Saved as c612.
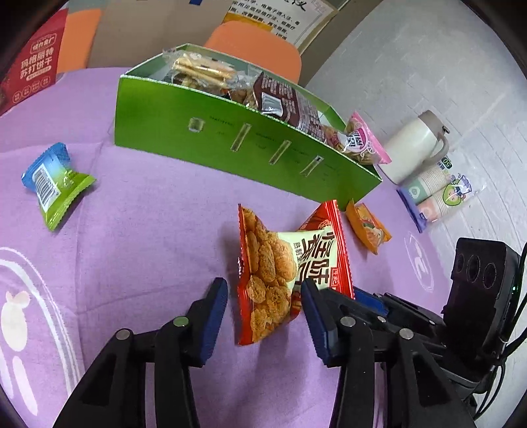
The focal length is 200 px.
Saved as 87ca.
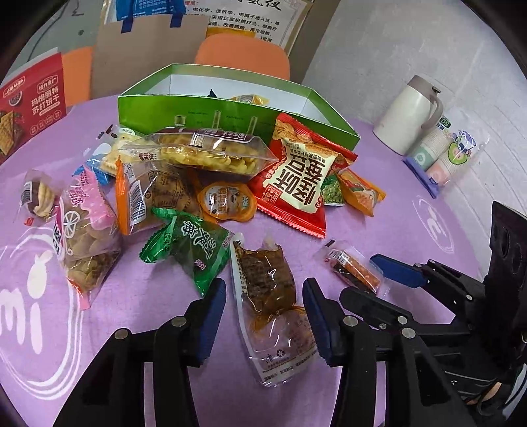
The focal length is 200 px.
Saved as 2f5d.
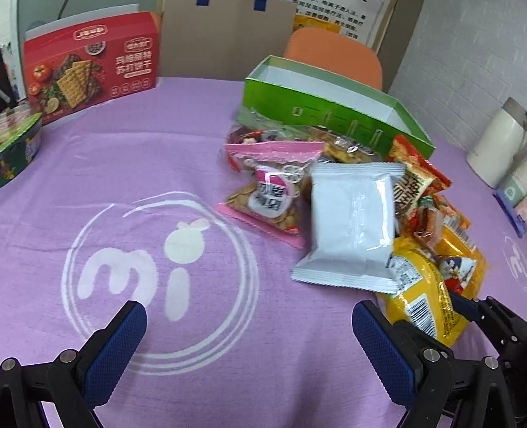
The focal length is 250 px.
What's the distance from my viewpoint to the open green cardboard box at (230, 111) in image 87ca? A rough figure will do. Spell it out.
seventeen centimetres

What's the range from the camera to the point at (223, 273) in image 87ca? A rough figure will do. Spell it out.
fourteen centimetres

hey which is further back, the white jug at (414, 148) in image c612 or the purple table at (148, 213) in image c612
the white jug

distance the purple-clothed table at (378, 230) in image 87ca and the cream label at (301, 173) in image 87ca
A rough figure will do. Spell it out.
thirteen centimetres

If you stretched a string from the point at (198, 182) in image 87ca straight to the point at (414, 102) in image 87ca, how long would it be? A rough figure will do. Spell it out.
fifty-nine centimetres

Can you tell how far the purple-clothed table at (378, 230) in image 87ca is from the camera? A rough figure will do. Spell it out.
twenty-two centimetres

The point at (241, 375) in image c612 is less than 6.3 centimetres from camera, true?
no

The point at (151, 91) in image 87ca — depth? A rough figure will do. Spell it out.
twenty-one centimetres

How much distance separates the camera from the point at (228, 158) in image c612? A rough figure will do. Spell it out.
seventeen centimetres

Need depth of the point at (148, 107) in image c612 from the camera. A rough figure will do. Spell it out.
eleven centimetres

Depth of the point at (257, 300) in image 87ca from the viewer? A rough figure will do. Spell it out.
twelve centimetres

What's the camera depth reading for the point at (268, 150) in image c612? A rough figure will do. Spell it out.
sixteen centimetres

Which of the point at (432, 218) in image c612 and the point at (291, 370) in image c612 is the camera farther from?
the point at (432, 218) in image c612

